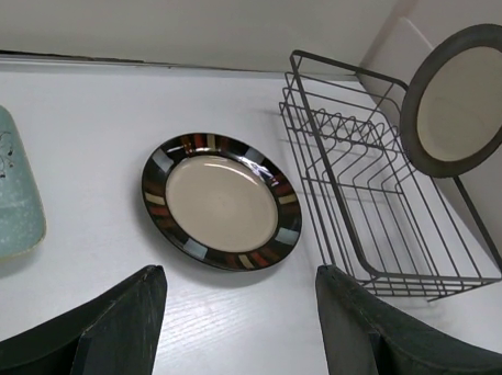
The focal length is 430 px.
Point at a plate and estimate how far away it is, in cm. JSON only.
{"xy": [220, 200], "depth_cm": 57.5}
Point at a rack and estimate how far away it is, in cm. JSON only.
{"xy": [386, 225], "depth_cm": 70.9}
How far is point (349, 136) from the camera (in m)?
0.796
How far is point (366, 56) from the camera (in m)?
0.958
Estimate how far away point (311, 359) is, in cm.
50.6
